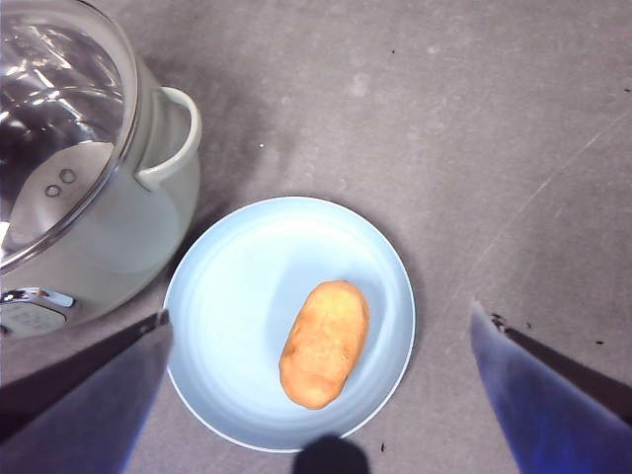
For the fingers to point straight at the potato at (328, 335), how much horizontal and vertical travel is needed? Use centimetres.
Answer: right 0 centimetres and down 10 centimetres
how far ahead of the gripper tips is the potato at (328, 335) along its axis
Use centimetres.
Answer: 15 centimetres
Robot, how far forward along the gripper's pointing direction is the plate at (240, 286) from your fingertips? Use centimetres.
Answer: 23 centimetres
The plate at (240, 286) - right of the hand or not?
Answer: no
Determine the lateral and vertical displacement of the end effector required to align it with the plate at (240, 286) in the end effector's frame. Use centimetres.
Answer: left 7 centimetres and down 11 centimetres
